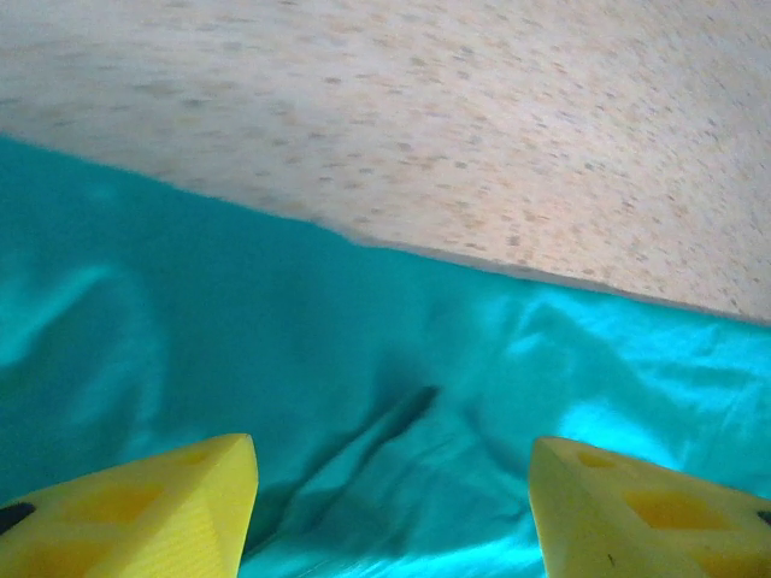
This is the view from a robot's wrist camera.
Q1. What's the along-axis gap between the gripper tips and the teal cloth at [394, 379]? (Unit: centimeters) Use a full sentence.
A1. Depth-wise, along the approach, the teal cloth at [394, 379] lies in front of the fingers by 5.6 centimeters.

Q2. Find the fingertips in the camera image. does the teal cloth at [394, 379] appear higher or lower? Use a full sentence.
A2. In the camera image, the teal cloth at [394, 379] appears higher than the fingertips.

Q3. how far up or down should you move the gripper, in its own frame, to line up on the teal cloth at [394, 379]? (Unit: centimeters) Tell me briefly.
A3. It's 2.3 centimeters down.

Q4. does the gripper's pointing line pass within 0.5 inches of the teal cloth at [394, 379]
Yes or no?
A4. no

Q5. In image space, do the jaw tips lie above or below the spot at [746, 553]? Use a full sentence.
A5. The jaw tips appear above the spot at [746, 553] in the photo.

